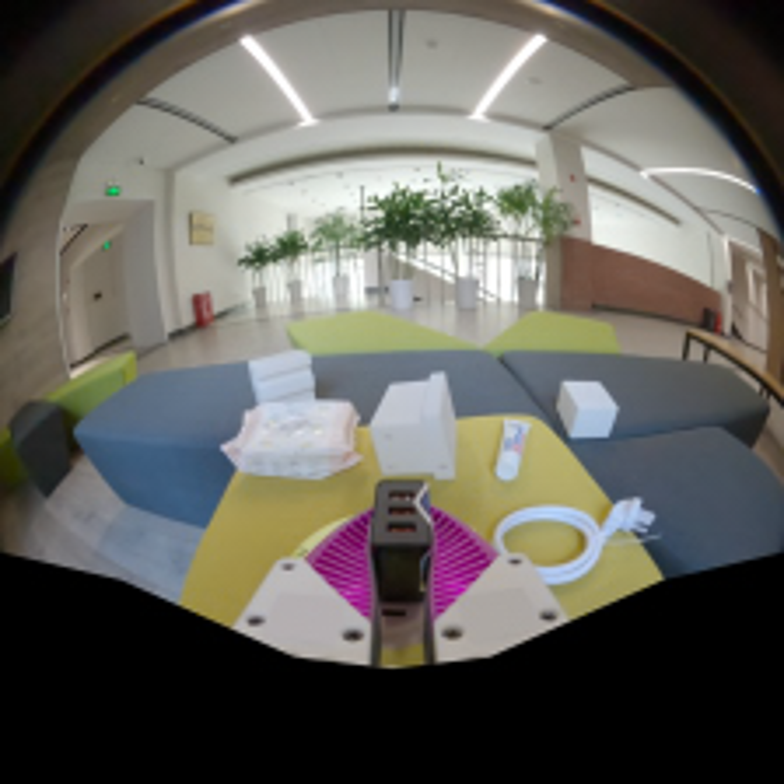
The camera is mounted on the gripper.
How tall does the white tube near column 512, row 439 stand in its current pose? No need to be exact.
Its top is 25 millimeters up.
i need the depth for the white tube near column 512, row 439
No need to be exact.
The white tube near column 512, row 439 sits about 333 millimeters away.
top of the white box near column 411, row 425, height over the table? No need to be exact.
Its top is 80 millimeters up.
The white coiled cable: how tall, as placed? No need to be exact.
Its top is 21 millimeters up.
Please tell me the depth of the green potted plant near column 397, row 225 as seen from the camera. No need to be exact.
Depth: 3441 millimeters.
